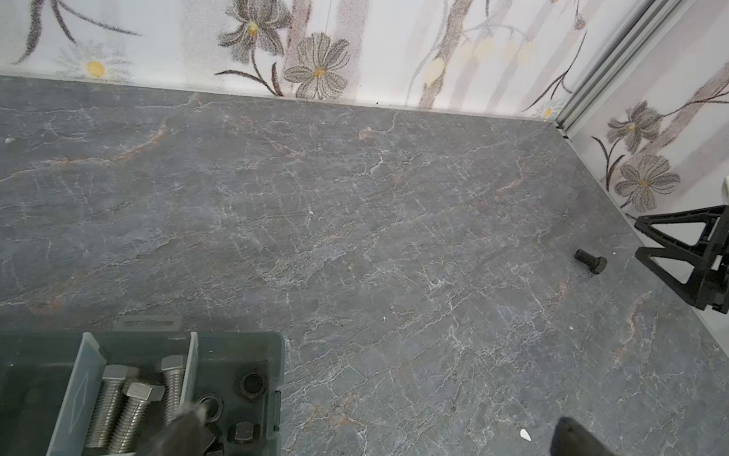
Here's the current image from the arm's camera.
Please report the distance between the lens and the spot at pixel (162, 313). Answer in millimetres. about 315 mm
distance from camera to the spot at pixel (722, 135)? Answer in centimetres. about 57.2 cm
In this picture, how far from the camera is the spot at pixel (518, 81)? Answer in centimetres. about 69.6 cm
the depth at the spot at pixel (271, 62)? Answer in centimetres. about 51.7 cm
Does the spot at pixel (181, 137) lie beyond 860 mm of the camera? no
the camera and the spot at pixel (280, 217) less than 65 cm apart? yes
